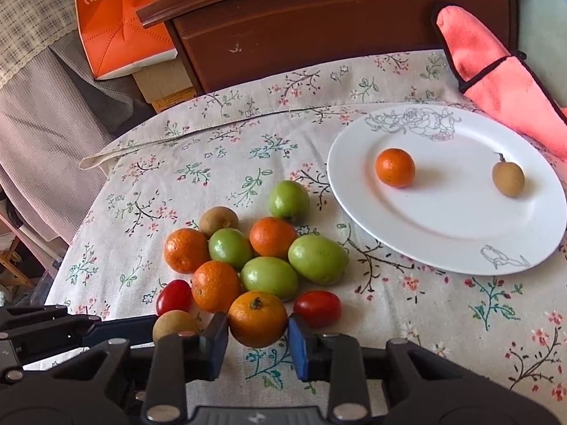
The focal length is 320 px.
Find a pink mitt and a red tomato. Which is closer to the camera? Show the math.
Pink mitt: pixel (496, 79), depth ≈ 23.7 cm
Red tomato: pixel (318, 307), depth ≈ 16.8 cm
Comparison: 16.8 < 23.7
Closer to the camera: red tomato
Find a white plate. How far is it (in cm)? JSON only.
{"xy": [451, 221], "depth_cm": 18.7}
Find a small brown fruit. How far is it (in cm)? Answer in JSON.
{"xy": [507, 174], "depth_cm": 17.2}
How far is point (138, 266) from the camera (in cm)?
25.5
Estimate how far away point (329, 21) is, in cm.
28.9
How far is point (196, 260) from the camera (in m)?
0.215
